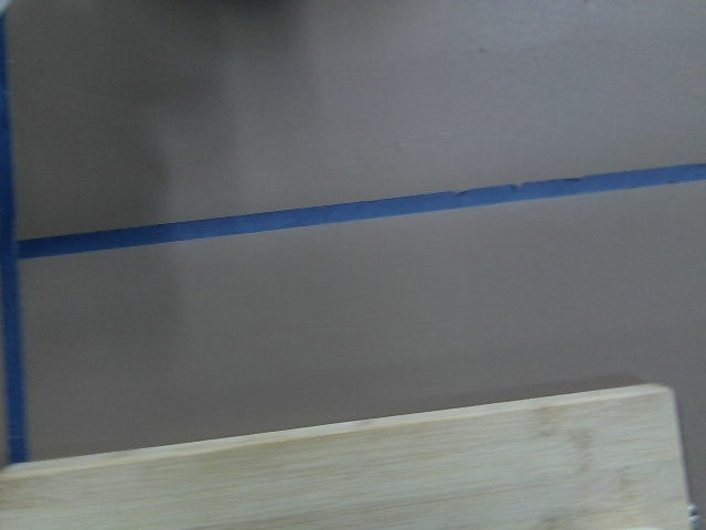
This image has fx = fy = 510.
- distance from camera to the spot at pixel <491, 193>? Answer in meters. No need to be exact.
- 0.28m
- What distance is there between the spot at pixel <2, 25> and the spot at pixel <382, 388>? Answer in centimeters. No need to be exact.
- 28cm
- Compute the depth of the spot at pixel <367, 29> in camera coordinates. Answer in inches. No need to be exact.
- 11in
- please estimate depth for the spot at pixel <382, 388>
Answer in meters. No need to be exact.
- 0.27m
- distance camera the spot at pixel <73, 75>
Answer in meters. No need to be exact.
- 0.28m
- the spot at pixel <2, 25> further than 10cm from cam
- Yes
